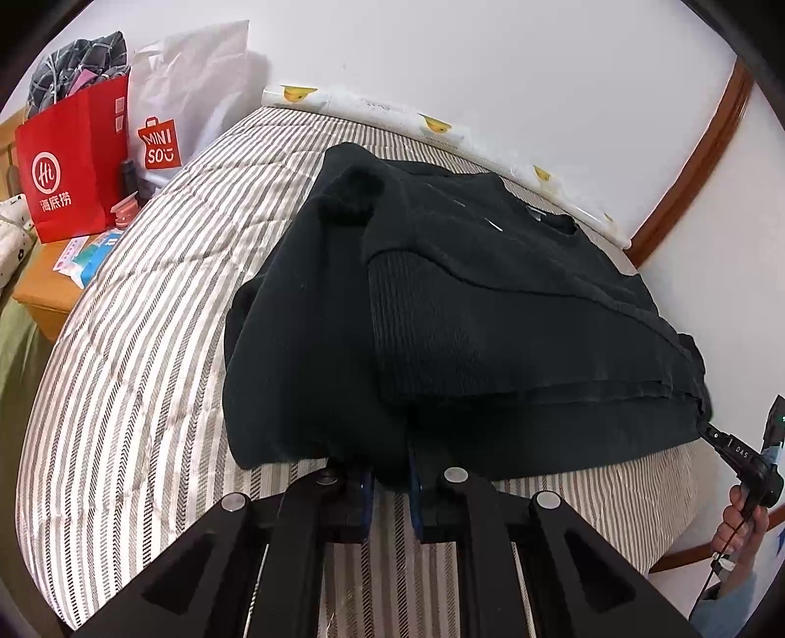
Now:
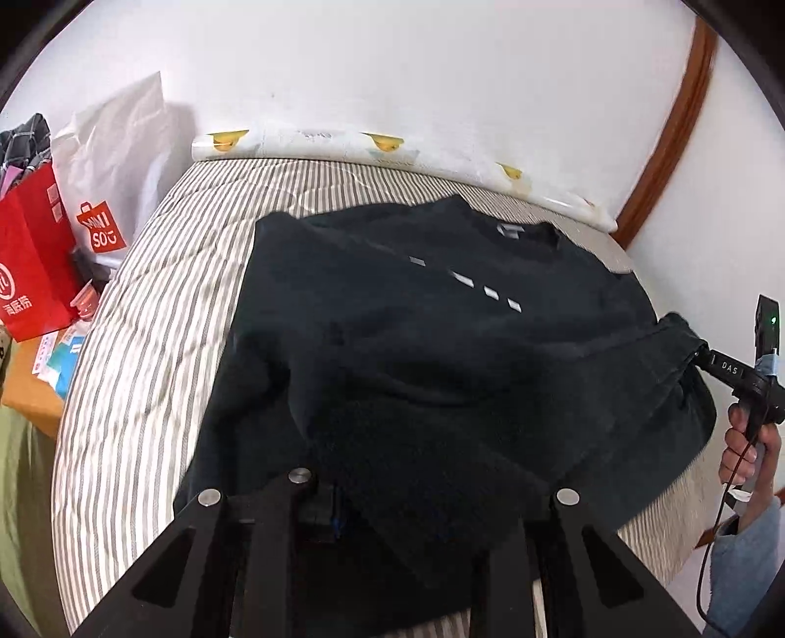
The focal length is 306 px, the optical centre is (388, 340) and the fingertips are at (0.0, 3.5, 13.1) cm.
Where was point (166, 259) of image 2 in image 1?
[239, 162]
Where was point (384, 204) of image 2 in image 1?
[433, 166]
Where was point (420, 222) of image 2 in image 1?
[462, 186]
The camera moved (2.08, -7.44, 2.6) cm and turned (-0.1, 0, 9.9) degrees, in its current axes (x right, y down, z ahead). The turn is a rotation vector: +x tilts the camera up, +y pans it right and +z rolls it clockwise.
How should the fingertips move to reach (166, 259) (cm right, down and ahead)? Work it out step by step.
Same point in image 1: (239, 162)
Lens distortion: too large to triangulate
Depth ≈ 20.8 cm
Right of the camera ≈ -19.5 cm
Down from the camera ≈ -7.0 cm
Offset = (right, down, depth) − fingertips = (-19.5, -7.0, 20.8) − (0.0, 3.5, 13.1) = (-19.5, -10.5, 7.7) cm
Between the fingers? no
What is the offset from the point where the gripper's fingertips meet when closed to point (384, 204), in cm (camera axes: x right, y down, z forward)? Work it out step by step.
Same point in image 1: (433, 166)
Lens distortion: too large to triangulate
Depth ≈ 30.2 cm
Right of the camera ≈ -0.4 cm
Down from the camera ≈ -14.4 cm
Offset = (right, down, depth) − fingertips = (-0.4, -14.4, 30.2) − (0.0, 3.5, 13.1) = (-0.4, -17.9, 17.1) cm
Between the fingers? no
